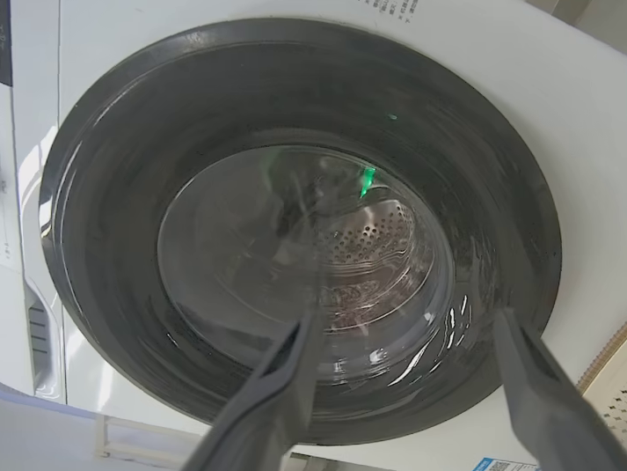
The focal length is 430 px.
How far off is pixel (579, 246) from whoever took this picture, in meters?
0.392
Of pixel (15, 238) and pixel (149, 118), which one is farther from the camera?
pixel (15, 238)
Under 0.7 metres from the camera, pixel (27, 57)?
Yes.
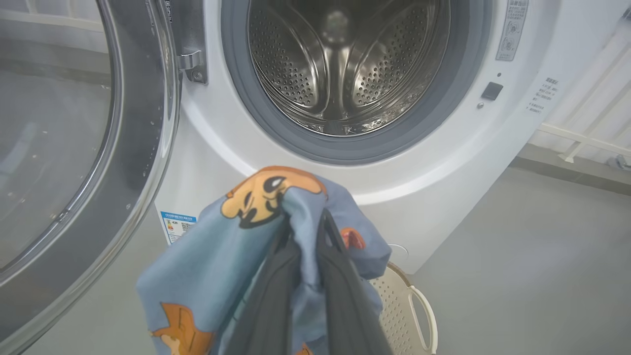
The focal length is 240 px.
How far off is pixel (524, 188) from whoever took this picture, in meters?
1.110
Of pixel (235, 51) and pixel (551, 162), which one is farther from the camera?
pixel (551, 162)
Under 0.6 metres from the camera, pixel (456, 96)?
Yes.
